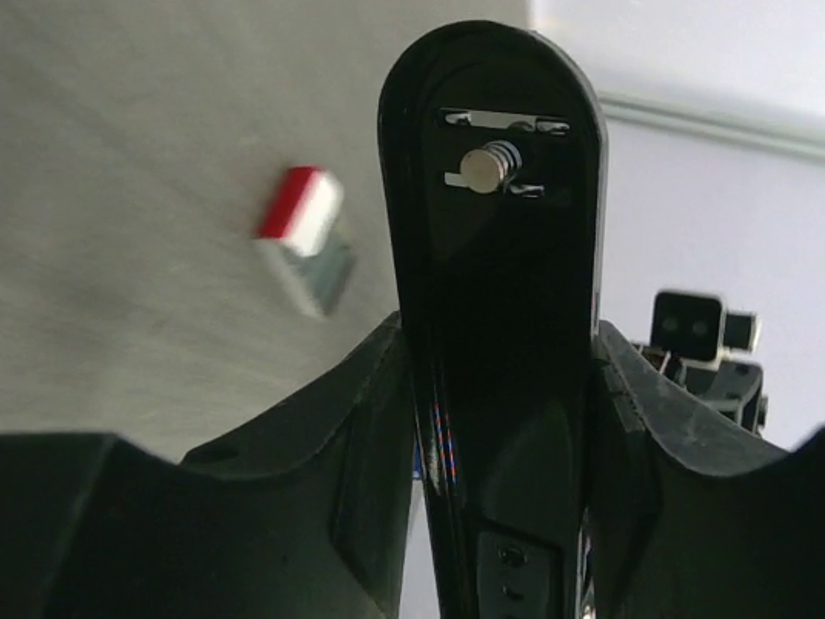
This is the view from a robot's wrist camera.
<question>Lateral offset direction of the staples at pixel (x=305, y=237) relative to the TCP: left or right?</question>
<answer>To bring the tool in line with the staples at pixel (x=305, y=237), nudge it left.</answer>
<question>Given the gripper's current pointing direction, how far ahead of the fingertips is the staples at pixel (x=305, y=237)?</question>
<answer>The axial distance from the jaws to the staples at pixel (x=305, y=237) is 9.4 cm.</answer>
